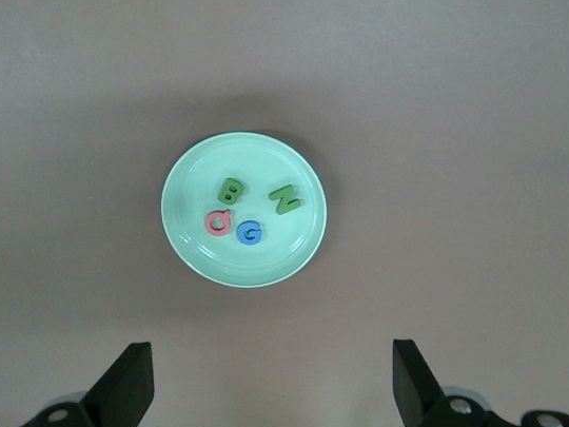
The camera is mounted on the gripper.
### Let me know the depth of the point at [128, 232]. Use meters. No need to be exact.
0.53 m

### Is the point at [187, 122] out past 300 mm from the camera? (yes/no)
yes

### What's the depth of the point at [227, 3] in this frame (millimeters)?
435 mm

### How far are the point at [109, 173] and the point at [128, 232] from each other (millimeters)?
80 mm

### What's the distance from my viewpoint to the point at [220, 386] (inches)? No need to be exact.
24 in

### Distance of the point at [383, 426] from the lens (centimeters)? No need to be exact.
63 cm

